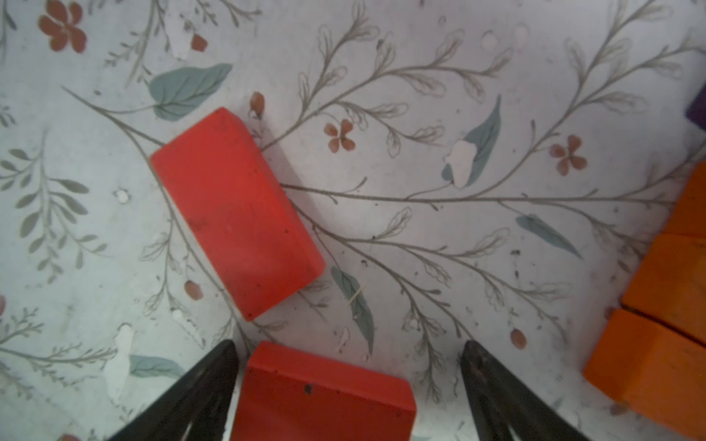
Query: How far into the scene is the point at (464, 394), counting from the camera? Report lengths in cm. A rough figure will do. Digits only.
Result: 10
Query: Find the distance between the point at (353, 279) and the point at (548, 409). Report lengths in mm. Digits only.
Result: 64
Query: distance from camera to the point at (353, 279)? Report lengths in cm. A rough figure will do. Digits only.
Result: 10
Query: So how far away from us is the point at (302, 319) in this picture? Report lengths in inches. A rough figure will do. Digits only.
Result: 4
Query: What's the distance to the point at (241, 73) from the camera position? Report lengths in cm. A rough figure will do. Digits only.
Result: 9
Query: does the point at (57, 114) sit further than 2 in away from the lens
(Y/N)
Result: Y.
